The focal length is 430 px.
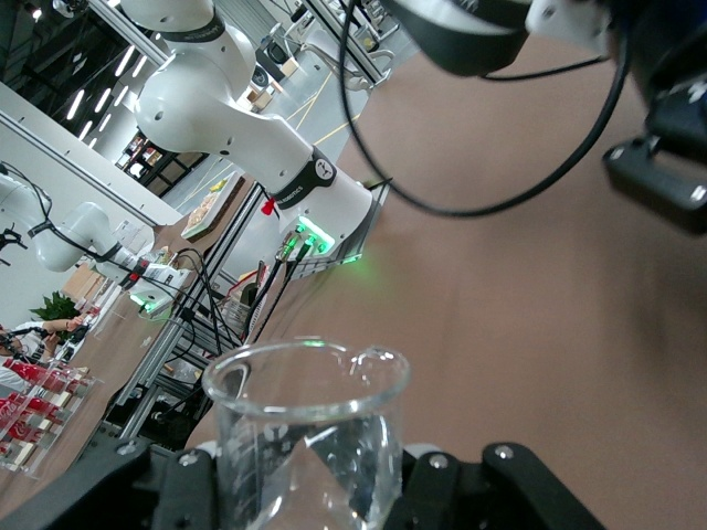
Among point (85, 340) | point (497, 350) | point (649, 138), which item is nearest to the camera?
point (649, 138)

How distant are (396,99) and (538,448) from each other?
0.953 metres

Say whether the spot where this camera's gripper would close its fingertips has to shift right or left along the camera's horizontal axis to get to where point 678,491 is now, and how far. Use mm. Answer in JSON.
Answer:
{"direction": "right", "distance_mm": 213}

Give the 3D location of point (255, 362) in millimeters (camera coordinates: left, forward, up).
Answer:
(35, 150, -34)

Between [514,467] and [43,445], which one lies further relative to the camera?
[43,445]

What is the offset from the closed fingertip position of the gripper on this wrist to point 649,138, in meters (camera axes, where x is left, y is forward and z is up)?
(-0.178, 0.078, 0.133)

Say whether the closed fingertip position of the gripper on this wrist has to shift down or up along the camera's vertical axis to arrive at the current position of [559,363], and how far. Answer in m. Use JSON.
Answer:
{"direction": "down", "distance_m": 0.025}

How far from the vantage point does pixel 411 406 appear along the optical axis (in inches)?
17.86

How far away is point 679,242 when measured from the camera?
0.361 m

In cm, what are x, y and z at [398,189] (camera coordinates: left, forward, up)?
(-7.5, 77.3, 14.0)

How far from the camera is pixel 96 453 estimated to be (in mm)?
103

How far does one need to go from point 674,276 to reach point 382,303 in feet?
1.117

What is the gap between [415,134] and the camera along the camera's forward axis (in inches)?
34.48

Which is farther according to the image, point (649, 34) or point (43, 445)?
point (43, 445)

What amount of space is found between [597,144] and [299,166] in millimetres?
434

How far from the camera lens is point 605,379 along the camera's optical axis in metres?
0.335

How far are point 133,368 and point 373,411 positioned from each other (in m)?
1.368

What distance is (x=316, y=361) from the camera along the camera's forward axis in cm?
16.5

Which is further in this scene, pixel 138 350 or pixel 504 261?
pixel 138 350

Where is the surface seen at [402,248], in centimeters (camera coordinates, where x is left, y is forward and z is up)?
(-7.0, 65.0, 2.7)

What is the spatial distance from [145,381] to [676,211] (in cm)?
136.4

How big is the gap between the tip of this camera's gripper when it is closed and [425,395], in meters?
0.307

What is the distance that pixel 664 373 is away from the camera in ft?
1.017

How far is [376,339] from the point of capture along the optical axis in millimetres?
562

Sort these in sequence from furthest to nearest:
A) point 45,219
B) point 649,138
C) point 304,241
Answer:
point 45,219 > point 304,241 > point 649,138

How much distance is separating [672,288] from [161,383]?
1408mm

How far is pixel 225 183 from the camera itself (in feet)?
5.757
